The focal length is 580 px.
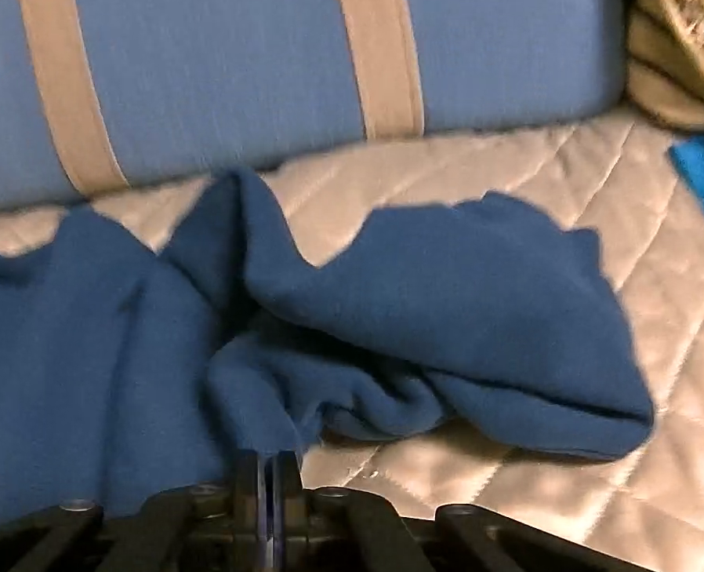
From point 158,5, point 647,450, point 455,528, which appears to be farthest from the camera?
point 158,5

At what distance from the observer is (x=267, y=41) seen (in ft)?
1.175

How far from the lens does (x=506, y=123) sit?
39.8 cm

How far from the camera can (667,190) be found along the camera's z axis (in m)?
0.326

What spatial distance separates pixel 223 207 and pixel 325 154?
0.497 ft

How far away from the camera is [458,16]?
35.5cm

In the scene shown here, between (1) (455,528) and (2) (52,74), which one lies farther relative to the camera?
(2) (52,74)

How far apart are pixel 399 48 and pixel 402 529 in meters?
0.342

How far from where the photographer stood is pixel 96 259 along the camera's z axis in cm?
27.9

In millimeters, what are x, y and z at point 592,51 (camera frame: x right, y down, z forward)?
(176, -167, 370)

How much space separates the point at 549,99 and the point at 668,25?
0.109 m

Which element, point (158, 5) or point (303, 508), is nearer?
point (303, 508)

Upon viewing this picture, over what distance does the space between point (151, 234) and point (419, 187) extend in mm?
178

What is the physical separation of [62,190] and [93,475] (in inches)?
10.72

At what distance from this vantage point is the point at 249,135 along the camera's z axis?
389 mm

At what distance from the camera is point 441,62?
37.0 cm

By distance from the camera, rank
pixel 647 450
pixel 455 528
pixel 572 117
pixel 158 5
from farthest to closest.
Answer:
pixel 572 117 > pixel 158 5 > pixel 647 450 > pixel 455 528

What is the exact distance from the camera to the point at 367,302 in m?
0.182

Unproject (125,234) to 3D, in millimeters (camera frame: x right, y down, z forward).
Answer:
(-120, -28, 294)

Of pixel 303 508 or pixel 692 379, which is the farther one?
pixel 692 379

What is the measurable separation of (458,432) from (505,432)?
28mm

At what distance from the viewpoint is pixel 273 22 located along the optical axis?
0.352m

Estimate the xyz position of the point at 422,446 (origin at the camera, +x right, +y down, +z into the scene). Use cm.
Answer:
(2.8, 6.1, 21.7)
